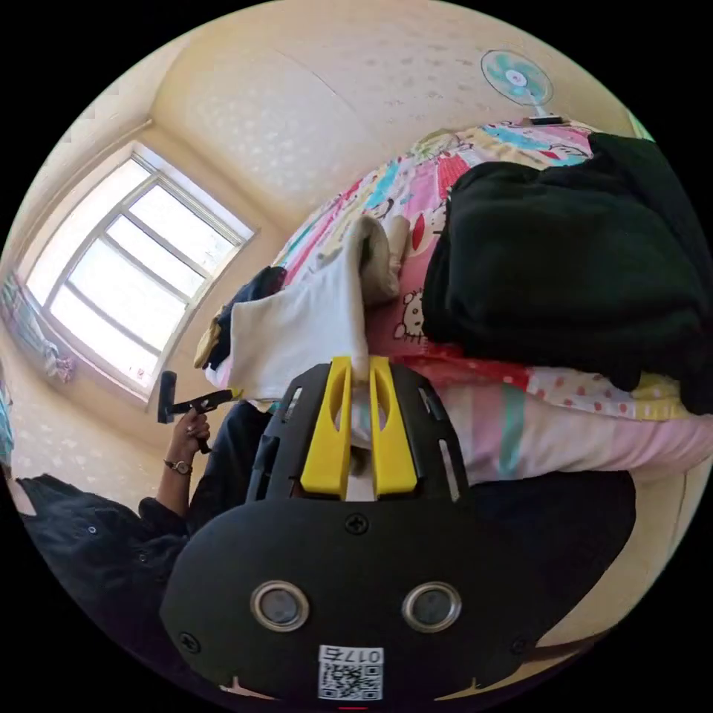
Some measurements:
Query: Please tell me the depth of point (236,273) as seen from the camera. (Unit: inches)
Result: Approx. 59.3 in.
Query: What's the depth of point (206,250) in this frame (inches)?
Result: Approx. 59.1 in.
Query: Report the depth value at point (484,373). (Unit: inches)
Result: Approx. 5.9 in.
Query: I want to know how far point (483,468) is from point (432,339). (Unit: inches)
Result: Approx. 5.2 in.
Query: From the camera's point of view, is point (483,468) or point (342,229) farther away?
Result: Point (342,229).
